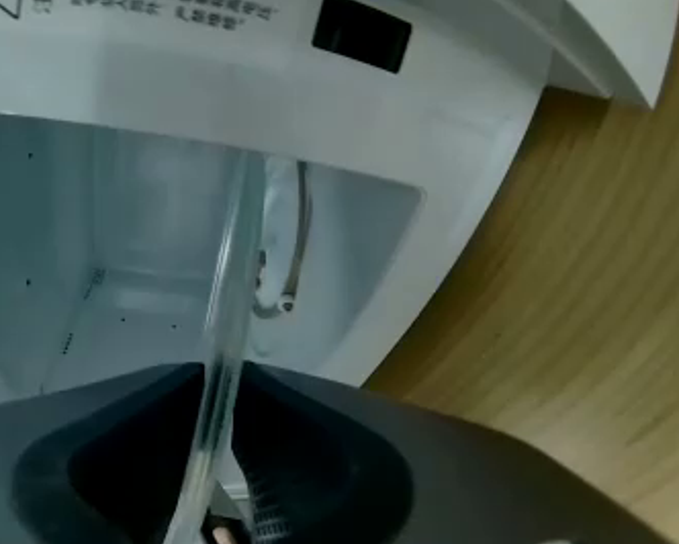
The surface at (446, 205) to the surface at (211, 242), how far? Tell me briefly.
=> The distance is about 35.4 cm.
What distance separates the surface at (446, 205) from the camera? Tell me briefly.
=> The camera is 9.8 cm from the surface at (446, 205).
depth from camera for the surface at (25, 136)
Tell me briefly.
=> It's roughly 13.5 cm from the lens.
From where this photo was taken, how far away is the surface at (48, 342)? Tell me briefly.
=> Roughly 21.3 cm from the viewpoint.
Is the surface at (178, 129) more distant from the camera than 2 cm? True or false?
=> true
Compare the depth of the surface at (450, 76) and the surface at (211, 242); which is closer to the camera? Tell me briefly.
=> Closer: the surface at (450, 76)
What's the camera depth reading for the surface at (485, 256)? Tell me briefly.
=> 12.8 cm.
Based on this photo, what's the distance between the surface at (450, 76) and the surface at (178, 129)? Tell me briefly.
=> My estimate is 6.8 cm.
